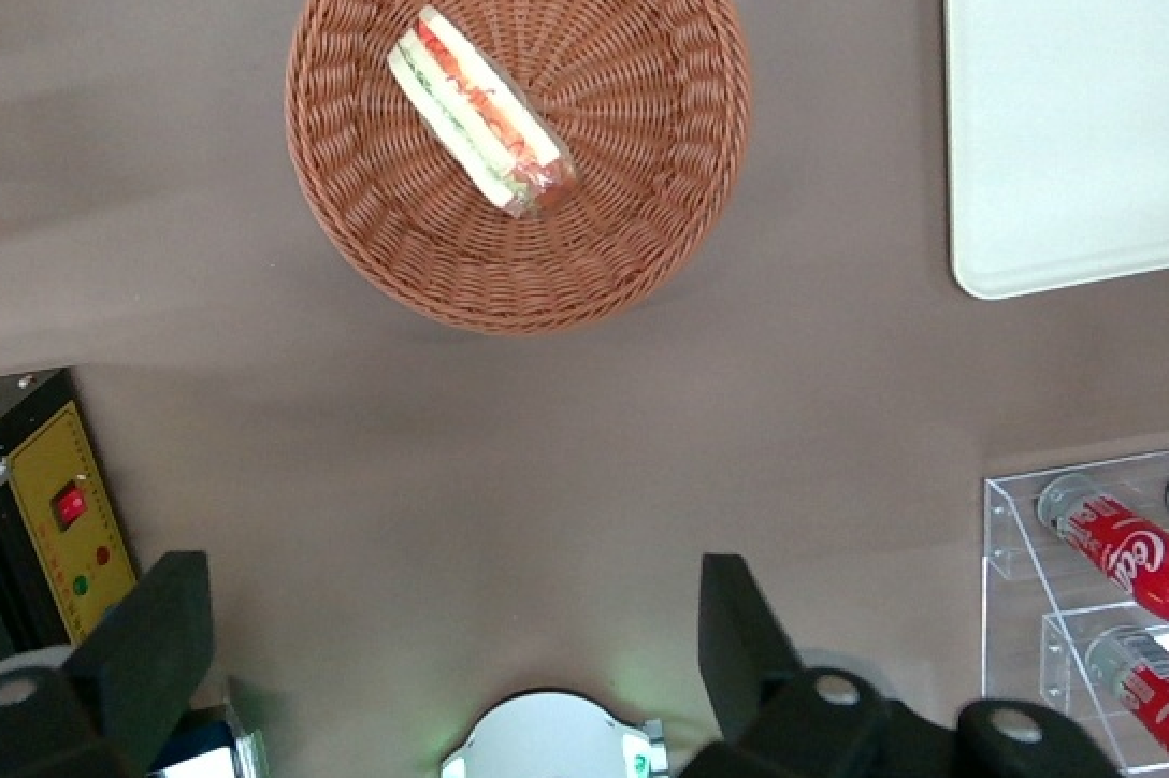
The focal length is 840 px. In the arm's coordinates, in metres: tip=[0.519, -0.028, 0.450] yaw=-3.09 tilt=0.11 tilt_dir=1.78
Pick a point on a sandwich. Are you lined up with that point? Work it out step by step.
Sandwich: pixel (475, 108)
Where the gripper would land: (490, 202)
Offset right in the image ≈ -0.005 m
Offset up in the image ≈ 0.069 m
Image right, in the arm's axes = (cos(yaw), sin(yaw)) = (cos(-3.09), sin(-3.09)) = (-0.999, -0.052)
Image up, in the arm's axes = (-sin(yaw), cos(yaw)) = (0.052, -0.999)
Move = offset right × image right + offset up × image up = -0.005 × (-0.999, -0.052) + 0.069 × (0.052, -0.999) = (0.009, -0.069) m
Goal = tip + move = (0.519, -0.028) + (0.009, -0.069) = (0.528, -0.097) m
Distance to move = √(0.009² + (-0.069)²) = 0.070 m
Lined up (within 0.02 m)? 0.070 ≥ 0.02, so no
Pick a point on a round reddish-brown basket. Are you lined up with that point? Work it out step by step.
Round reddish-brown basket: pixel (626, 200)
Where the gripper would land: (490, 202)
Offset right in the image ≈ 0.095 m
Offset up in the image ≈ 0.000 m
Image right, in the arm's axes = (cos(yaw), sin(yaw)) = (cos(-3.09), sin(-3.09)) = (-0.999, -0.052)
Image up, in the arm's axes = (-sin(yaw), cos(yaw)) = (0.052, -0.999)
Move = offset right × image right + offset up × image up = 0.095 × (-0.999, -0.052) + 0.000 × (0.052, -0.999) = (-0.095, -0.005) m
Goal = tip + move = (0.519, -0.028) + (-0.095, -0.005) = (0.424, -0.033) m
Distance to move = √((-0.095)² + (-0.005)²) = 0.095 m
Lined up (within 0.02 m)? 0.095 ≥ 0.02, so no
